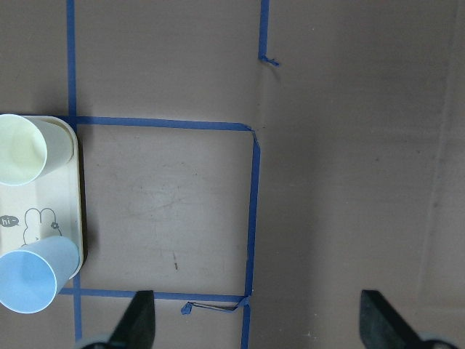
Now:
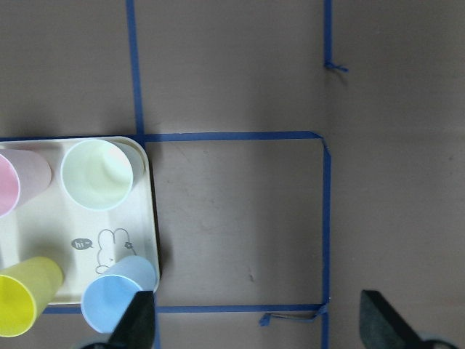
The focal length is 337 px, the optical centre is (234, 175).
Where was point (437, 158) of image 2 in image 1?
[364, 159]
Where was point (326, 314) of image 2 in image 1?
[248, 306]
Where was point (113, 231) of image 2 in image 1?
[40, 210]
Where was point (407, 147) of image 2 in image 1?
[334, 147]
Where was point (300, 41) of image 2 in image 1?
[234, 34]
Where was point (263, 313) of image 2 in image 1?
[185, 301]
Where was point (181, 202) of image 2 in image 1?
[109, 185]
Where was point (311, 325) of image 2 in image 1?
[232, 316]
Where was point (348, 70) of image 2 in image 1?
[281, 65]
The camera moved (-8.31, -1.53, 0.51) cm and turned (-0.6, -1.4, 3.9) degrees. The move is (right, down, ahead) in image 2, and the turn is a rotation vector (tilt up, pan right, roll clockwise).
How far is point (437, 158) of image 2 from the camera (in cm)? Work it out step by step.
In image 1: (364, 159)
Lens distortion: small
Without the rotation = (364, 159) rotated by (0.6, 1.4, -3.9) degrees = (372, 146)
Disparity in x = 372 - 437 = -65 px
Pixels from centre = 372 - 234 = 138 px
Depth = (focal length · move right - pixels from centre · move ahead) / disparity = (337 · (-8.31) - 138 · 0.51) / (-65) = (-2800.47 - 70.38) / (-65) = -2870.85 / (-65) = 44.2 cm
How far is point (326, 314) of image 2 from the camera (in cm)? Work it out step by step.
In image 1: (248, 306)
Lens distortion: small
Without the rotation = (248, 306) rotated by (0.6, 1.4, -3.9) degrees = (265, 301)
Disparity in x = 265 - 326 = -61 px
Pixels from centre = 265 - 234 = 31 px
Depth = (focal length · move right - pixels from centre · move ahead) / disparity = (337 · (-8.31) - 31 · 0.51) / (-61) = (-2800.47 - 15.81) / (-61) = -2816.28 / (-61) = 46.2 cm
